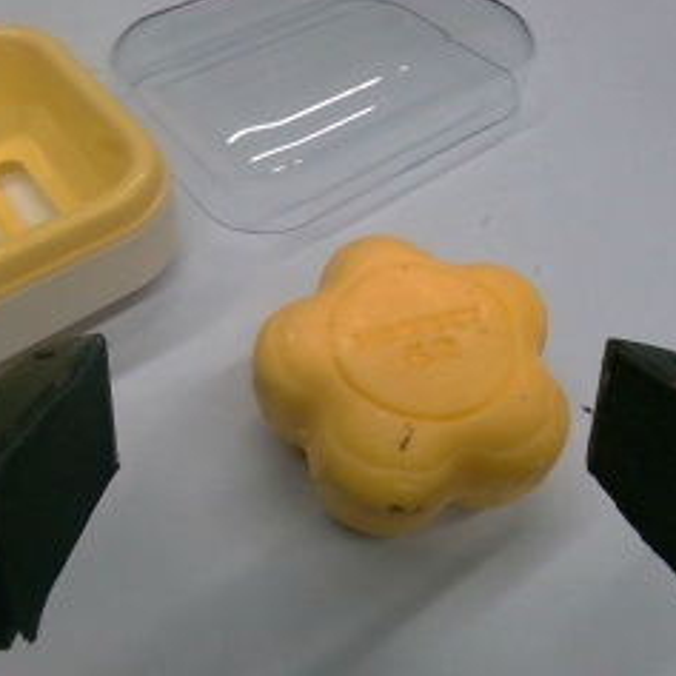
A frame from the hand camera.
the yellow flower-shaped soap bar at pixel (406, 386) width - 5.8 cm
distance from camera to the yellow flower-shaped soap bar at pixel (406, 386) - 11.6 cm
